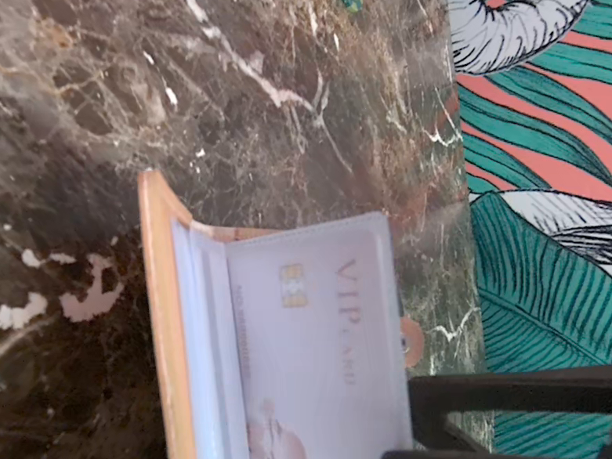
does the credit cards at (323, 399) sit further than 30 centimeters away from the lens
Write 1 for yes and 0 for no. 0
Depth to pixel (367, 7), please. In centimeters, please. about 37.8 centimeters
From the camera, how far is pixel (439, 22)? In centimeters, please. about 60.6 centimeters
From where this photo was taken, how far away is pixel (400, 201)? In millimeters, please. about 390 millimeters
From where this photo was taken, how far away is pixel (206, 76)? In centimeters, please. about 19.0 centimeters
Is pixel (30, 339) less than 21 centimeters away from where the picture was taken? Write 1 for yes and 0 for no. 1
